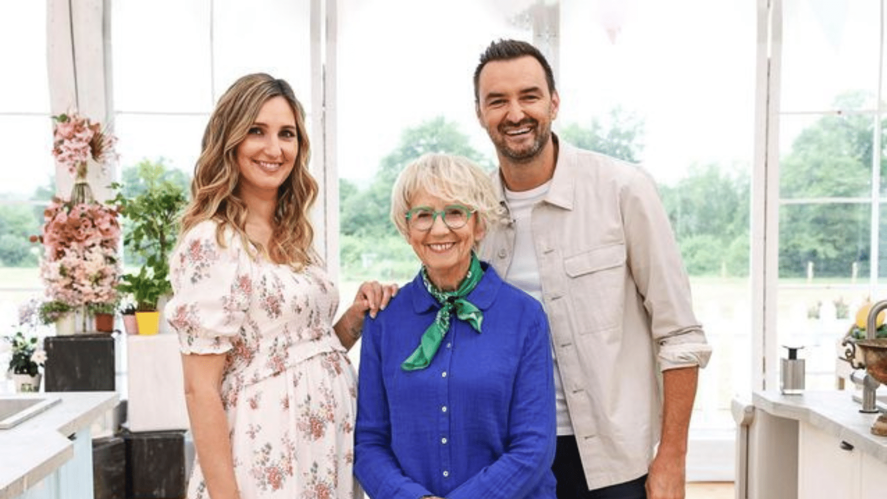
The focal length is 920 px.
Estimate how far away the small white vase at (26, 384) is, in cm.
425.8
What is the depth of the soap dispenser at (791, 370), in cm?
299.6
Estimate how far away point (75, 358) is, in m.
4.270
